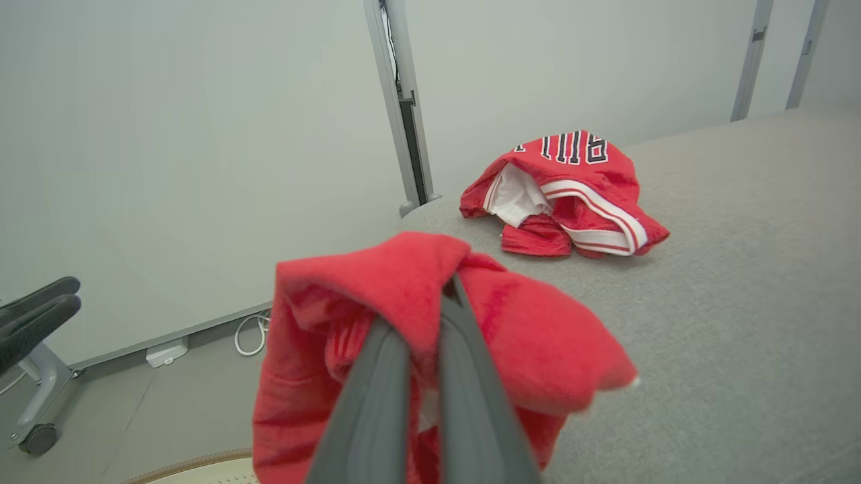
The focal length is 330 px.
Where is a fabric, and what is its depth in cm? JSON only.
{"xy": [563, 179], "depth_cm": 32.2}
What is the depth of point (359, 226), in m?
0.83
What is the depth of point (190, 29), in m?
0.56
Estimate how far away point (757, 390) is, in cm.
20.7
